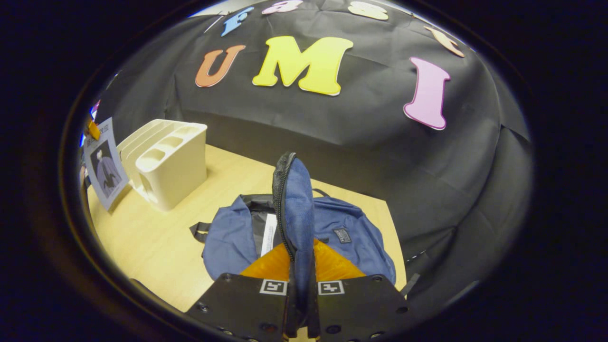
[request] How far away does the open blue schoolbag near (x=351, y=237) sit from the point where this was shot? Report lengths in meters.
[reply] Depth: 0.335 meters.
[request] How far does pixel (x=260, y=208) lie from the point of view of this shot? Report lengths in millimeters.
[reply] Depth: 394 millimeters.
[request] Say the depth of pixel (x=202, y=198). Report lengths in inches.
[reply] Approximately 15.4 inches.
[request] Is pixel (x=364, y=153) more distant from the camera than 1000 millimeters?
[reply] nope
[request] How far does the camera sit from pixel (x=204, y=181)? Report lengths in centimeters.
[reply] Its depth is about 45.2 centimeters.
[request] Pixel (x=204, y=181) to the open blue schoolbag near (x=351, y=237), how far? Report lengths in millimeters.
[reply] They're about 481 millimeters apart.
